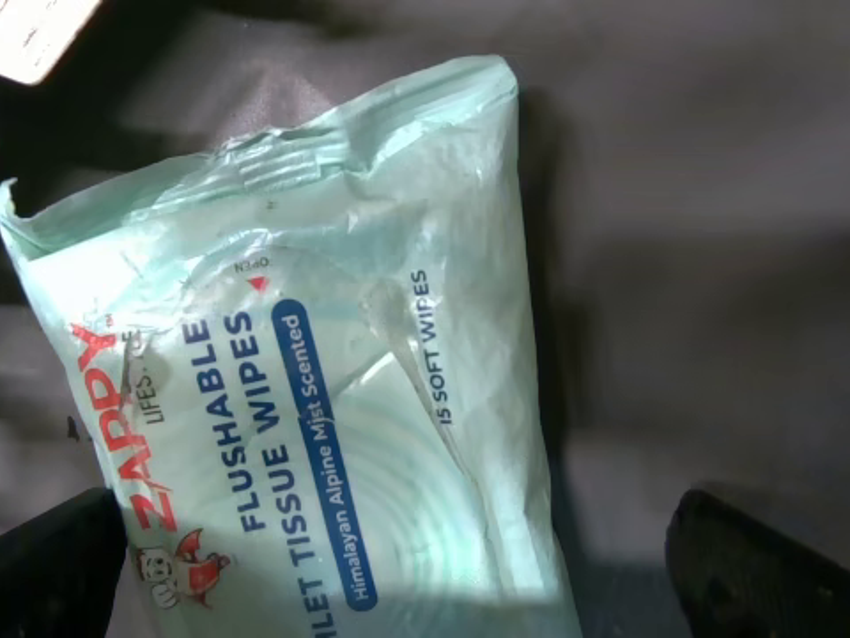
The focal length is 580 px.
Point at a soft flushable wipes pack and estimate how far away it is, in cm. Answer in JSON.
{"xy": [277, 282], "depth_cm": 7.7}
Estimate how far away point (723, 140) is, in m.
0.089
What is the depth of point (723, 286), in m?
0.093
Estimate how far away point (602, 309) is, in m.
0.096
